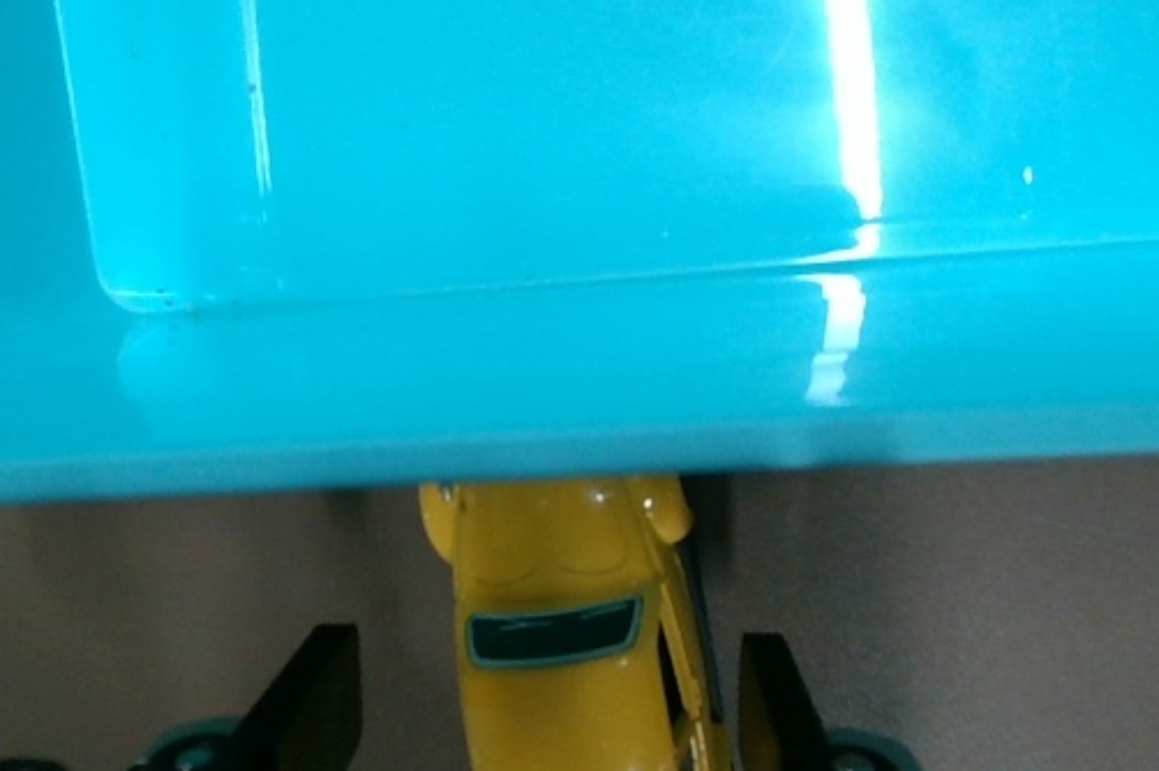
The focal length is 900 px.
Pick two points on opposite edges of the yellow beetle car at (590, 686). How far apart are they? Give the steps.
True size ~ 4.6 cm
Opposite edges: (462, 709), (705, 667)
Size in pixels = sqrt((705 - 462)**2 + (709 - 667)**2) = 247 px
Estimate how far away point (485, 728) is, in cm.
15.4
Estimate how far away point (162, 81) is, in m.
0.179
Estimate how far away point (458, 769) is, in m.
0.195
